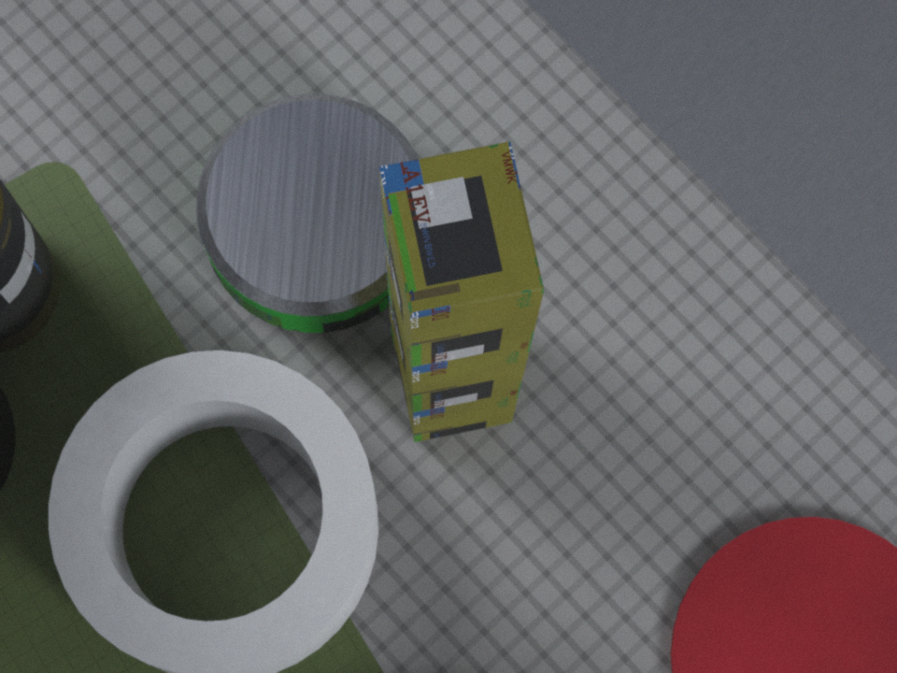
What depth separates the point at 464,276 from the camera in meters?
0.507

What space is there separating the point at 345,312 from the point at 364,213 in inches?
1.45

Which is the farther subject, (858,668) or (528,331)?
(858,668)

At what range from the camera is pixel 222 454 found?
0.691 m

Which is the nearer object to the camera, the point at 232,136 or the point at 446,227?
the point at 446,227

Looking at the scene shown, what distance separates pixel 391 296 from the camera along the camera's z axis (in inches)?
24.80

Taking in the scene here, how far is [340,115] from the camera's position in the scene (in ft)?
2.249

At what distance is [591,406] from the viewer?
697 mm

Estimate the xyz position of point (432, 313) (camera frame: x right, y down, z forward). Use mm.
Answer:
(-4, -6, 507)

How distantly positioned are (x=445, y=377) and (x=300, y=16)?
0.206 metres

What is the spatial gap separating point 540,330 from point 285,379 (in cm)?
10.8

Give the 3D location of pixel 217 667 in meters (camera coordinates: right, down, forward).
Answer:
(-0.078, 0.111, 0.625)

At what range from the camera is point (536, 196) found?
2.349ft

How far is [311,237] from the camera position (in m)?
0.675

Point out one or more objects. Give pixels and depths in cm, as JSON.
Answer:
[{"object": "can", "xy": [301, 211], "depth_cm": 67.7}]

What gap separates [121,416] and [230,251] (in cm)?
7.3

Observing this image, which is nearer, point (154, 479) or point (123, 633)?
point (123, 633)

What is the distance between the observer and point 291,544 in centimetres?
68.3
